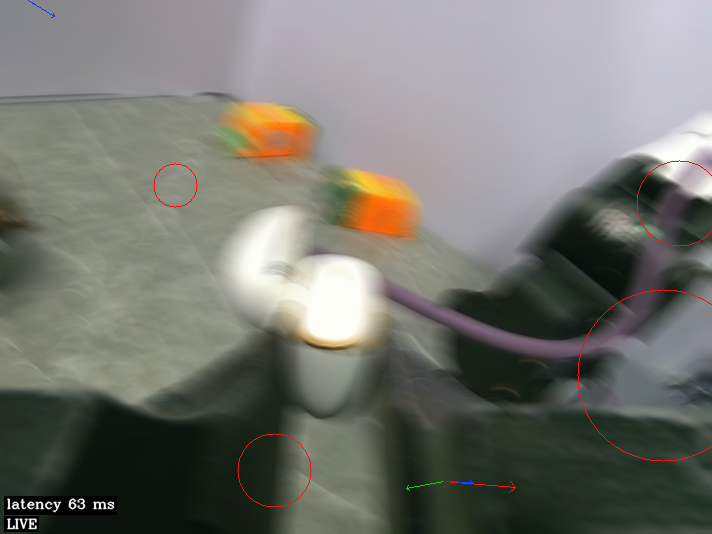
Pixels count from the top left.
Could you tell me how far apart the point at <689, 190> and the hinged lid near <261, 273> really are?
Looks like 264 millimetres.

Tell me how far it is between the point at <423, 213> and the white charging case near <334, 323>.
732 millimetres or so.

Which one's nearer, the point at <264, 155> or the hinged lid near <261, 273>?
The hinged lid near <261, 273> is closest.

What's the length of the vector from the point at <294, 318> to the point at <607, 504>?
My estimate is 98 millimetres.

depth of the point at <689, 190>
255 millimetres from the camera.

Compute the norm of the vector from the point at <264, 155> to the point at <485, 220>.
About 406 millimetres apart.

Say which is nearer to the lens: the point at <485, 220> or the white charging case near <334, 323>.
Looks like the white charging case near <334, 323>.

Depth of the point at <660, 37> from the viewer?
Roughly 570 millimetres.

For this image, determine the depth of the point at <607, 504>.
Around 30 millimetres.

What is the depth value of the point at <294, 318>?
It's about 122 millimetres away.

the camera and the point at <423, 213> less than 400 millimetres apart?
no

